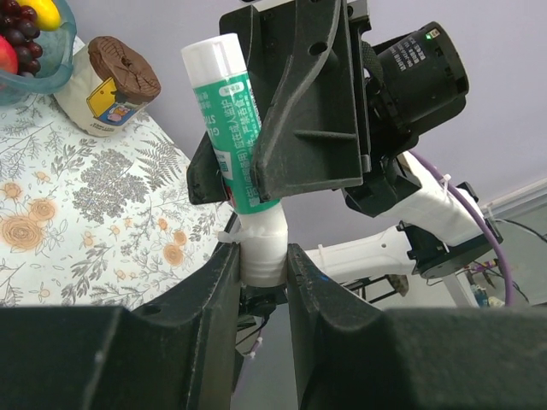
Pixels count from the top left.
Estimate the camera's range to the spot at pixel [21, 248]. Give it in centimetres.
38.0 centimetres

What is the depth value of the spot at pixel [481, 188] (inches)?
27.3 inches

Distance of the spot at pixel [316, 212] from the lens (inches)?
31.7 inches

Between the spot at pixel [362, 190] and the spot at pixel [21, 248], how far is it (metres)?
0.380 metres

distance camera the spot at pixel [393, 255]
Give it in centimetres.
48.5 centimetres

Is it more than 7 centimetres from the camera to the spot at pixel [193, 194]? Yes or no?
yes

